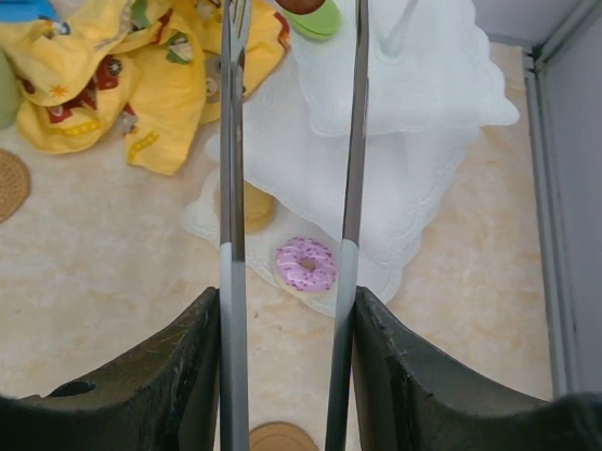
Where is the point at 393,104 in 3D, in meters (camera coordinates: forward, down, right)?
(0.303, -0.078, 0.060)

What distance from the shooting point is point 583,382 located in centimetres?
53.7

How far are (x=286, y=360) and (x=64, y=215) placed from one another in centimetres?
29.2

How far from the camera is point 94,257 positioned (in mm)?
507

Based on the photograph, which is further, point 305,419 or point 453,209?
point 453,209

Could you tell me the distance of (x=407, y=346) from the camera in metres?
0.095

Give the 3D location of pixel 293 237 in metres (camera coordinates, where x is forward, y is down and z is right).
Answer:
(0.538, 0.014, -0.008)

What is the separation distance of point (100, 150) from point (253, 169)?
0.246m

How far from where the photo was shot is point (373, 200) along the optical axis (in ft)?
1.358

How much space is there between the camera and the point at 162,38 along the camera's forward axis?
0.571 m

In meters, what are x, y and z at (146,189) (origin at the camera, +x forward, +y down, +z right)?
(0.542, -0.041, -0.178)

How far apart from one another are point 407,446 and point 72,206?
53.7cm

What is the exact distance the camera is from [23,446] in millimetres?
38

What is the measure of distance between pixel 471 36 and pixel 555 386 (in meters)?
0.406

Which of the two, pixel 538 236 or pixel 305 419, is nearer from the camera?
pixel 305 419

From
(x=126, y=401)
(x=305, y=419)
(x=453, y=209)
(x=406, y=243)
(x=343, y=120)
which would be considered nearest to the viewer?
(x=126, y=401)

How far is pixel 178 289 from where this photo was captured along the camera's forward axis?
0.507 metres

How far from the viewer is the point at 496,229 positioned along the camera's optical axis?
0.585m

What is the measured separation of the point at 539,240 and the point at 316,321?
1.010ft

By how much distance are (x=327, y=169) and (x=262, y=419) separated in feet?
0.852

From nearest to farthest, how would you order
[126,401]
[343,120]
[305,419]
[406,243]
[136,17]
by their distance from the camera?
1. [126,401]
2. [343,120]
3. [406,243]
4. [305,419]
5. [136,17]

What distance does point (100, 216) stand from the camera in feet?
1.718

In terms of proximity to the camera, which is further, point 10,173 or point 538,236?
point 538,236
